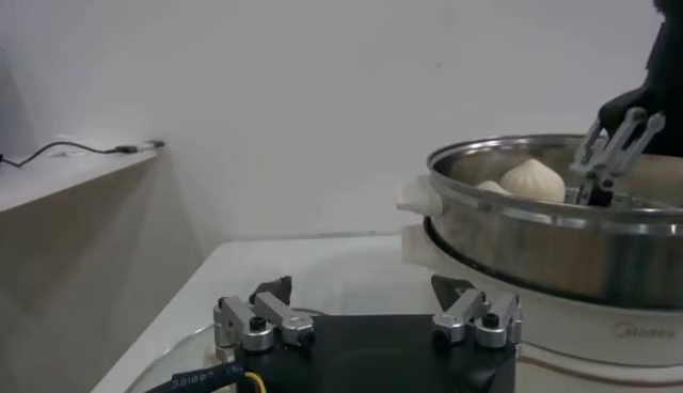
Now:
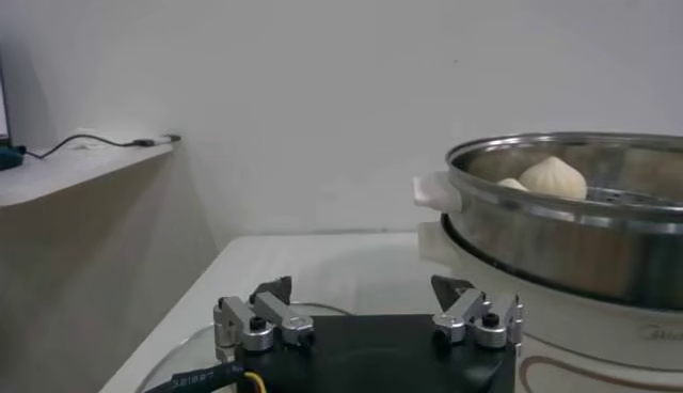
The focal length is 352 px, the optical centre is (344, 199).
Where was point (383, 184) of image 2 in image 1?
[369, 187]
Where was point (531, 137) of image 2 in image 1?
[511, 139]
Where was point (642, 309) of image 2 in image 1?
[615, 307]
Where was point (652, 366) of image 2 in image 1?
[626, 362]
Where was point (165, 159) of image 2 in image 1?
[149, 165]
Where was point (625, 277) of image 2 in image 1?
[599, 276]
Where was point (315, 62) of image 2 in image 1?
[299, 67]
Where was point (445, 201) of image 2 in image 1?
[426, 204]
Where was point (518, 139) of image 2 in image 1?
[497, 142]
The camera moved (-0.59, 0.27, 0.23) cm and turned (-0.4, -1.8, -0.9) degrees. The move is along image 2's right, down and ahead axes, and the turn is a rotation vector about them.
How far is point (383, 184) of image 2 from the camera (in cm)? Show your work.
Same point in image 1: (369, 187)
Lens distortion: small
With the camera's turn undone = (369, 187) rotated by (0.4, 1.8, 0.9) degrees = (380, 185)
Disparity in x = 380 - 383 = -3 px, too small to triangulate
Estimated depth ~ 69.7 cm
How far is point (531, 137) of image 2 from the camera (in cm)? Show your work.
Same point in image 1: (511, 139)
Lens distortion: small
With the camera's turn undone = (511, 139) rotated by (0.4, 1.8, 0.9) degrees = (526, 138)
Disparity in x = 526 - 531 = -5 px, too small to triangulate
Estimated depth ~ 44.6 cm
